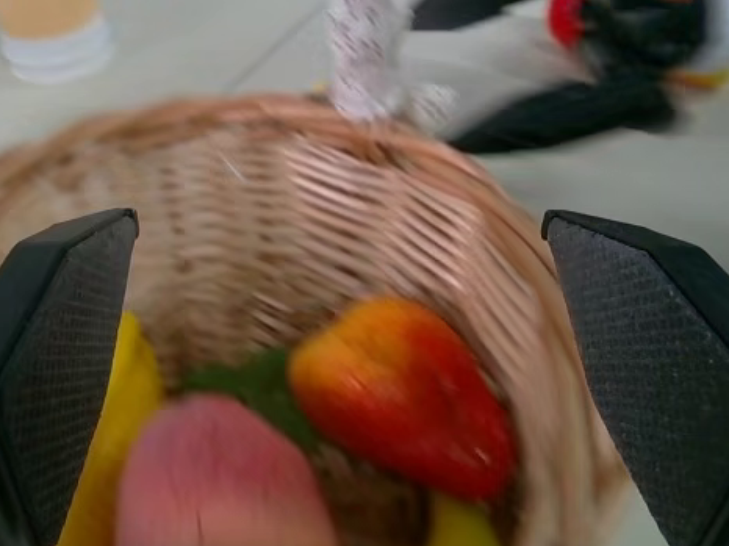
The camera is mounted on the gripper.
**For a person facing the camera, which one is on their left, the pink peach located at column 224, row 484 or the mango located at column 410, row 396?
[a] the mango
[b] the pink peach**
a

**Turned a quarter turn clockwise, would the pink peach located at column 224, row 484 sit above the mango located at column 410, row 396 in the picture?
[a] yes
[b] no**
a

